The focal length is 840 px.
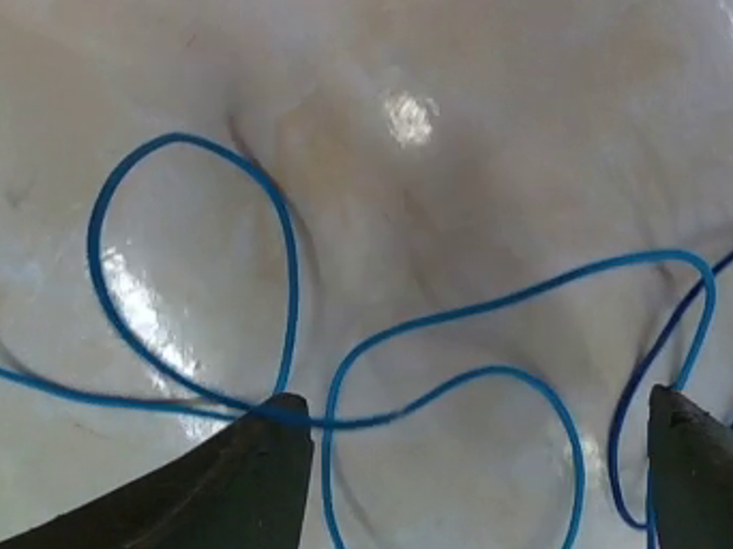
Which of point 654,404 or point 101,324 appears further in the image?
point 101,324

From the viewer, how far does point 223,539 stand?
0.102m

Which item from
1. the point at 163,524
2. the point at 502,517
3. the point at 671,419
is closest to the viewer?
the point at 163,524

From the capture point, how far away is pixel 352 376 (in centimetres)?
17.7

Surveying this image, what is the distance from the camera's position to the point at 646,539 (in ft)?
0.581

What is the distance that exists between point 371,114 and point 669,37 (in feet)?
0.191

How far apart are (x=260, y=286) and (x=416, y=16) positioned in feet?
0.203

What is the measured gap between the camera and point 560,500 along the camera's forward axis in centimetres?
17.8

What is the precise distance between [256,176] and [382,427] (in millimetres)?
58

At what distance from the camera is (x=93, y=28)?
0.167 meters

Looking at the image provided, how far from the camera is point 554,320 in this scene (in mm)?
169

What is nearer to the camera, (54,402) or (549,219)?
(549,219)

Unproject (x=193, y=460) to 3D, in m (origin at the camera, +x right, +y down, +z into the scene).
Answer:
(-0.022, 0.024, 0.111)

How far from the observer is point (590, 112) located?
0.158 metres

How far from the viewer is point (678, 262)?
16.2cm

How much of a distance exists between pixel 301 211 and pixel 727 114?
0.280 feet

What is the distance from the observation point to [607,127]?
0.158 metres

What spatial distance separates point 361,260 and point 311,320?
0.017 m

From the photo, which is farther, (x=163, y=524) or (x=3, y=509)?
(x=3, y=509)

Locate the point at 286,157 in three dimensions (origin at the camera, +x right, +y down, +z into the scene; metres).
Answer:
(-0.015, -0.023, 0.168)

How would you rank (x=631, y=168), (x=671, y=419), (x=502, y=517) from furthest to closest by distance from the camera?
(x=502, y=517) → (x=631, y=168) → (x=671, y=419)

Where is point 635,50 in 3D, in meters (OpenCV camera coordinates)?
(0.051, -0.042, 0.154)

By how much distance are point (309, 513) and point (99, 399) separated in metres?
0.051
